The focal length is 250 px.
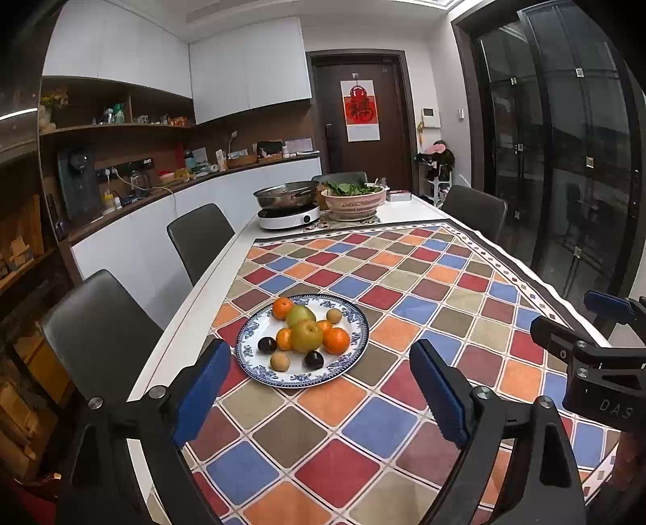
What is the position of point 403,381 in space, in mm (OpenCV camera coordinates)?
(112, 143, 299)

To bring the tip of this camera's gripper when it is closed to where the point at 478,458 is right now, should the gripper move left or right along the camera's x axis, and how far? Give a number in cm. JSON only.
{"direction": "right", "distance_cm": 4.1}

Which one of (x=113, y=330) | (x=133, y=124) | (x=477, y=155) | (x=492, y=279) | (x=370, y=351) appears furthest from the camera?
(x=477, y=155)

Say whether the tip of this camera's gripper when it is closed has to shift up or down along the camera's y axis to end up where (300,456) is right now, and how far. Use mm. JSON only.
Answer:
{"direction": "down", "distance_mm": 169}

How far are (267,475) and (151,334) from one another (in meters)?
0.739

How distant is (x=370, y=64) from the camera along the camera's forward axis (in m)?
1.804

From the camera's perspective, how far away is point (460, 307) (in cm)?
41.0

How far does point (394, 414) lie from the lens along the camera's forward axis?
25.8 cm

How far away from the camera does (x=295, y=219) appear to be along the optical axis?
879mm

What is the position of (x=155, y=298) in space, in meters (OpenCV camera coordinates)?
(-0.803, 0.114, 1.017)

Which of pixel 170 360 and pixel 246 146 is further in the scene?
pixel 246 146

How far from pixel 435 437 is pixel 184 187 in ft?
5.526

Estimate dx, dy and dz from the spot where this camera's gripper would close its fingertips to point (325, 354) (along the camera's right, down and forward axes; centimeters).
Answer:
(0.8, 8.5, 23.0)

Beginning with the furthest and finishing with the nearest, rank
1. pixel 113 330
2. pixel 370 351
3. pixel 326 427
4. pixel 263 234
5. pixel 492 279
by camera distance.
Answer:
pixel 263 234
pixel 113 330
pixel 492 279
pixel 370 351
pixel 326 427

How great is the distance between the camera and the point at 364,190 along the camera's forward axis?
952 mm

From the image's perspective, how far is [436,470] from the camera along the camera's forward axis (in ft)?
0.589

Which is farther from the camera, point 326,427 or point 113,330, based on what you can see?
point 113,330

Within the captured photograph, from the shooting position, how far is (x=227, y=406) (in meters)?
0.292

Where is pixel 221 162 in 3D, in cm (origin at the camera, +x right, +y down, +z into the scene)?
(-85.8, -98.2, 188.7)

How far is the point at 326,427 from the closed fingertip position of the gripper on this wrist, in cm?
19.4

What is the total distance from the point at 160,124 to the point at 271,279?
167.0cm

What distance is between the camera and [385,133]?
2178 millimetres

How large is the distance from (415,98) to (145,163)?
243.6 centimetres

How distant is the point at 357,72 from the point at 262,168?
1.424 m

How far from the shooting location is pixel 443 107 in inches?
69.45

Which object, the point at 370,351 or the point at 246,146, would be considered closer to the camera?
the point at 370,351

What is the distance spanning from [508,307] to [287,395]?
429 millimetres
